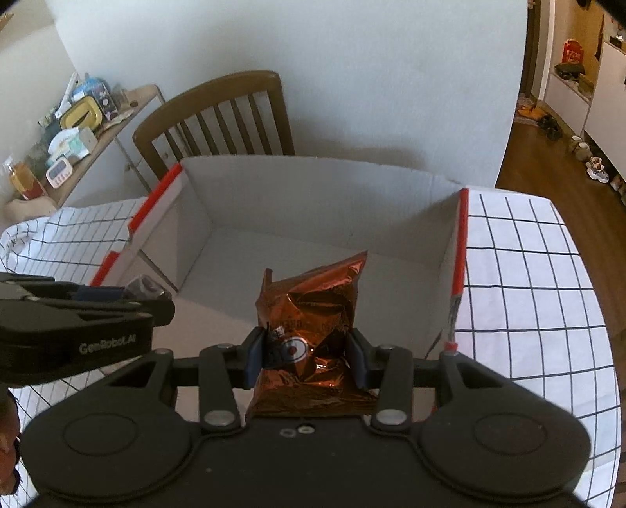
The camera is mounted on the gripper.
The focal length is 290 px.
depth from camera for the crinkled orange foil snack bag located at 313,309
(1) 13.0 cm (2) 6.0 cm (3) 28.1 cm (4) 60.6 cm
(1)
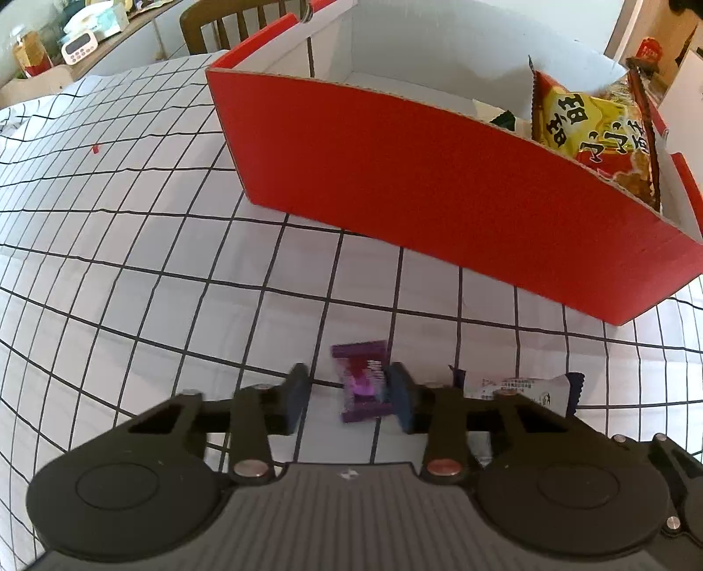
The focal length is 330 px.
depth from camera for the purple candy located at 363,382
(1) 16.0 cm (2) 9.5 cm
(1)
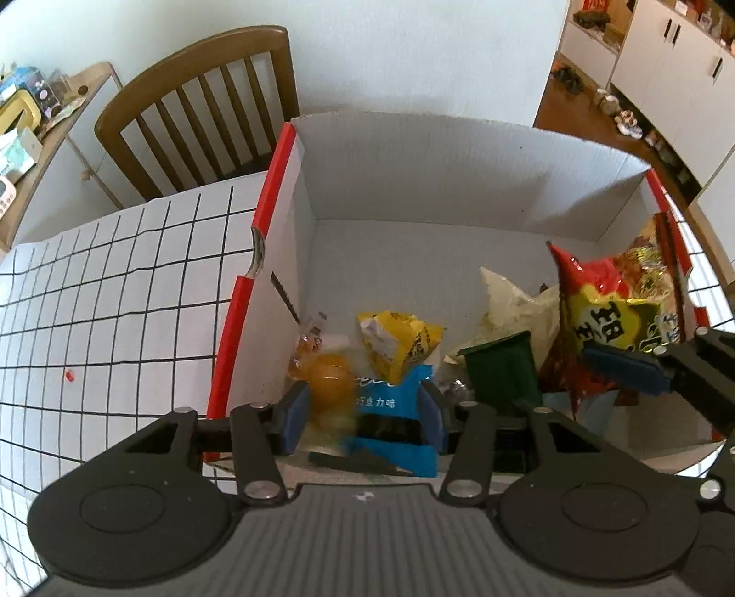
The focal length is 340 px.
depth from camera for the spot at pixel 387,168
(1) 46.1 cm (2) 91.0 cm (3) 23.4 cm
(3)
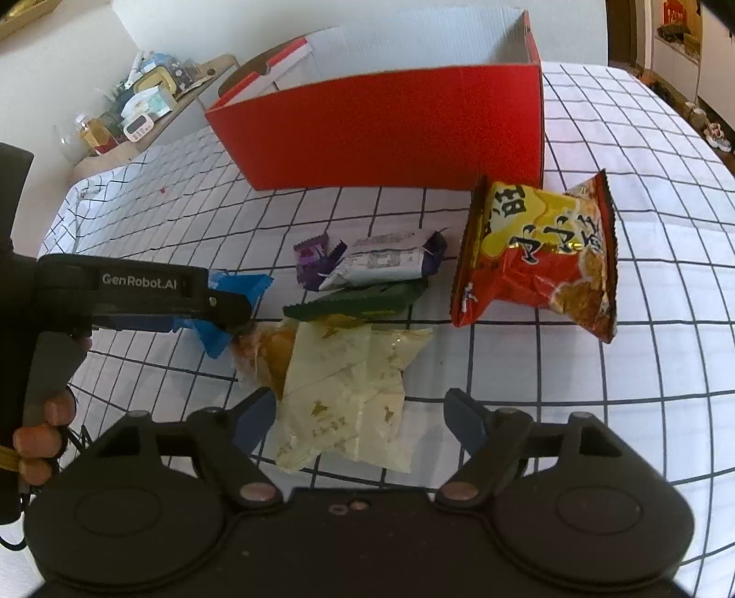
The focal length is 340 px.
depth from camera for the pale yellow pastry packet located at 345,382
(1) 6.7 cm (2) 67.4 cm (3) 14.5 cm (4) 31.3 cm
(3)
